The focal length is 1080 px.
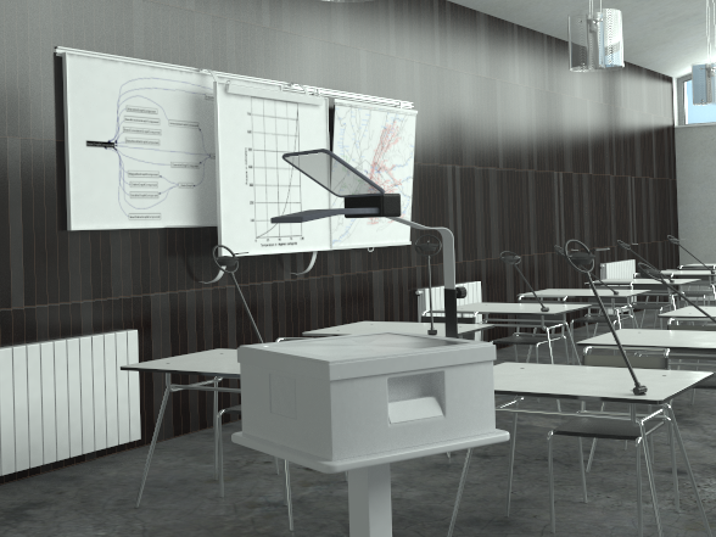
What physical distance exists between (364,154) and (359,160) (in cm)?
8

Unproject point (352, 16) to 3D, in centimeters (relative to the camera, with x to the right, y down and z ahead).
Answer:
(-4, -196, 830)

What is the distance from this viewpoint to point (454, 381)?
3.01 metres

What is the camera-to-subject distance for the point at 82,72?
19.5ft

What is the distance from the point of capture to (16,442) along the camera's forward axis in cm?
556

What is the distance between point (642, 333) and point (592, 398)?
2.02 metres

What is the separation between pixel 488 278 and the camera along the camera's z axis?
1024 centimetres

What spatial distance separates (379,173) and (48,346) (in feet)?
11.1

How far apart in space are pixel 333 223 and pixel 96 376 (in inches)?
96.2

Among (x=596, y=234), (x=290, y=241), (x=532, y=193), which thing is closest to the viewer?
(x=290, y=241)

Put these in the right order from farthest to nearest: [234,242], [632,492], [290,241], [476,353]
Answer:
[290,241] → [234,242] → [632,492] → [476,353]

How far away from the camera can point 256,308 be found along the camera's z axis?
23.9ft

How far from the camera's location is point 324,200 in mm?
7551

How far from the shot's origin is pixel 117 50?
6217 millimetres

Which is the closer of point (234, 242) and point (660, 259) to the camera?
point (234, 242)

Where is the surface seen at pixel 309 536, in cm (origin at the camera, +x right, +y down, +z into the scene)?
(-20, 110, 452)

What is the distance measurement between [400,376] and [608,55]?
14.7 ft

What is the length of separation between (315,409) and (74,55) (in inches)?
145

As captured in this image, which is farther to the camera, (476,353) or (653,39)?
(653,39)

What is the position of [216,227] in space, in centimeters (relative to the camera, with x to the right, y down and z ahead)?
(-90, -27, 693)

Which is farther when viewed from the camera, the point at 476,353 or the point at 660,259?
the point at 660,259

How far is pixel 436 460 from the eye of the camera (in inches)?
228

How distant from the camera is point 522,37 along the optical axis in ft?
36.1
